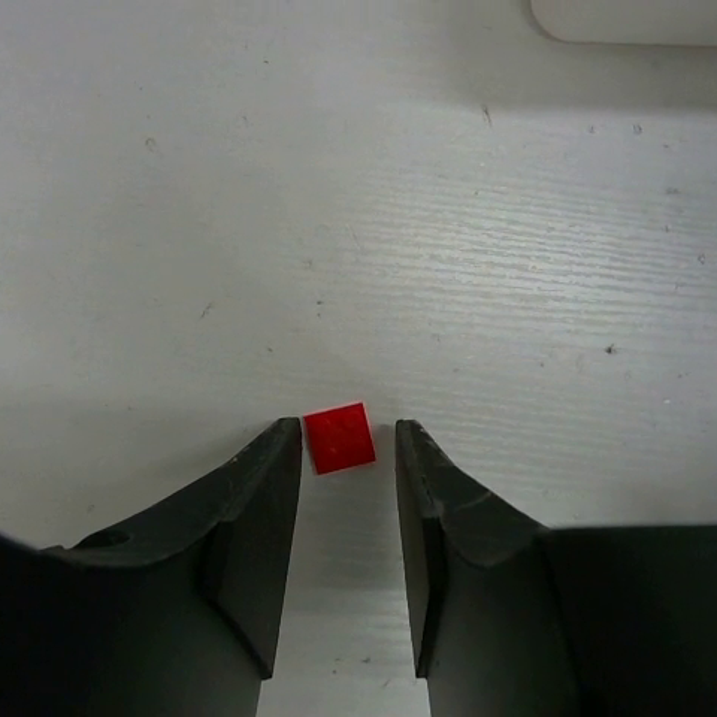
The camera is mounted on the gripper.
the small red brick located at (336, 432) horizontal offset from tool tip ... 5 mm to the left
